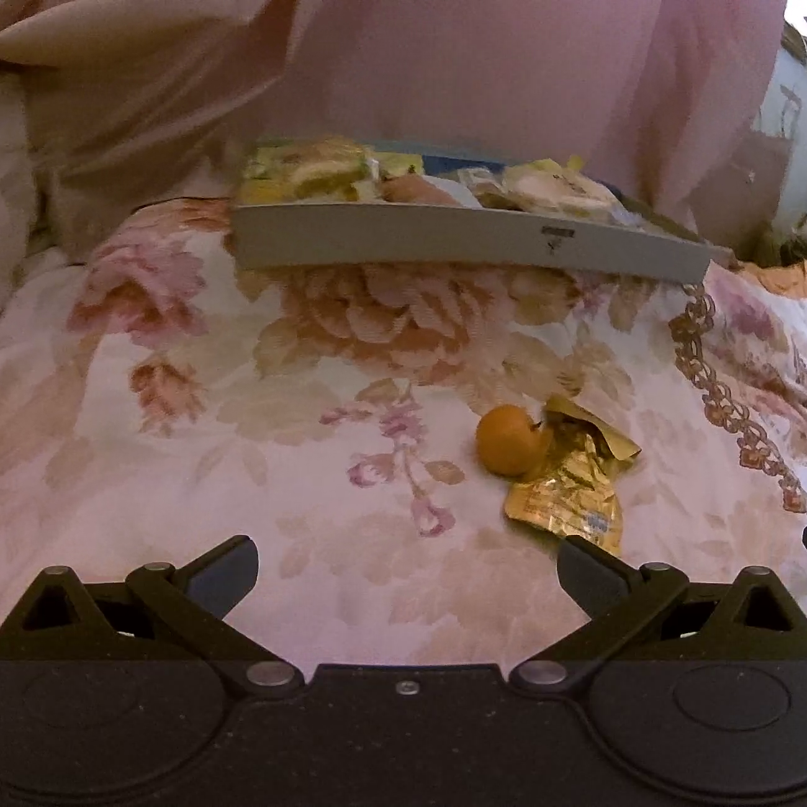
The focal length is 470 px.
- To push the gold snack pouch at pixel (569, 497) out of the shot without it ever being centred, should the camera turn left or right?
1. left
2. right
- 1. left
- If a printed copy of the photo were rotated by 180 degrees twice, where would the gold snack pouch be, right or left?
1. right
2. left
- 1. right
